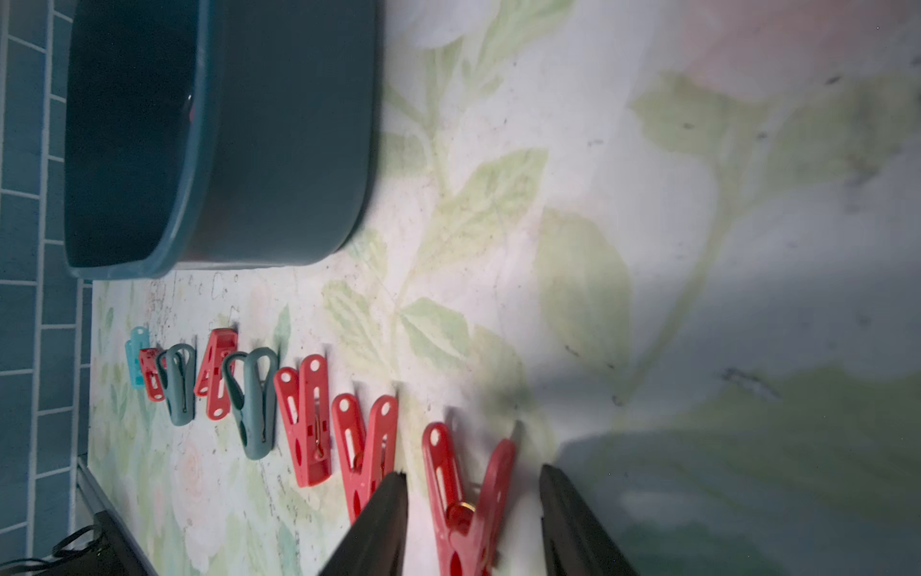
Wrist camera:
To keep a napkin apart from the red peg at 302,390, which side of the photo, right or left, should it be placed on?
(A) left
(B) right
(B) right
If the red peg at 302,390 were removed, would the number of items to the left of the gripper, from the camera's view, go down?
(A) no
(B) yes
(B) yes
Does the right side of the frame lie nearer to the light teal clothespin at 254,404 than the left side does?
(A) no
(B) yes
(A) no
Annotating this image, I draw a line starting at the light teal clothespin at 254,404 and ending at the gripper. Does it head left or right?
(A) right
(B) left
(A) right
